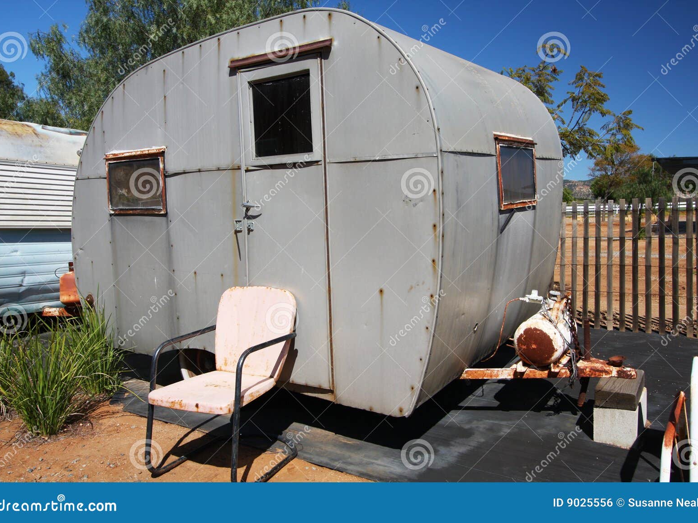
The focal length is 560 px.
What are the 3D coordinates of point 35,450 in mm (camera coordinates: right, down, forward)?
(-2620, 1587, 4654)

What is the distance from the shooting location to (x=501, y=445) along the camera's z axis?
4.32 meters

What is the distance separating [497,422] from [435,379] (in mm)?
1116

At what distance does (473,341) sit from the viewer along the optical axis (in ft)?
15.0

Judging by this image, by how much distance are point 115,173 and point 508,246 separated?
3902 millimetres

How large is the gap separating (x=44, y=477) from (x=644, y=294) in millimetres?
7613

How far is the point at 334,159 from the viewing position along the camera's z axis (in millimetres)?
4094

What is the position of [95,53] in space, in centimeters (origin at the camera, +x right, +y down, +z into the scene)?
(-722, -593, 1585)

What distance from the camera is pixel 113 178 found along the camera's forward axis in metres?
5.64

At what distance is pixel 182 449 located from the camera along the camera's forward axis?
455 centimetres

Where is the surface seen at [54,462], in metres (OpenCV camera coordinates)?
(-2.35, 1.61, 4.43)

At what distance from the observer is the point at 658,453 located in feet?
13.4

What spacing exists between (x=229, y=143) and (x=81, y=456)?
2.83m

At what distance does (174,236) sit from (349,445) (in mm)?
2462

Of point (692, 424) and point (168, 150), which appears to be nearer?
point (692, 424)

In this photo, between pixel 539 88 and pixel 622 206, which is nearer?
pixel 622 206

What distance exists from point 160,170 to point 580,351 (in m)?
4.22

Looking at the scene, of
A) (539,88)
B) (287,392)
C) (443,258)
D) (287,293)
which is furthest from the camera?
(539,88)

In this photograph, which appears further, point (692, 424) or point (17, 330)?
point (17, 330)

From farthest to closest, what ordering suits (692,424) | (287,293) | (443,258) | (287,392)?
(287,392) > (287,293) > (443,258) > (692,424)

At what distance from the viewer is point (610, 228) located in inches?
286

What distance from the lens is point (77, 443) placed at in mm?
4790

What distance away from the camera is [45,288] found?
320 inches
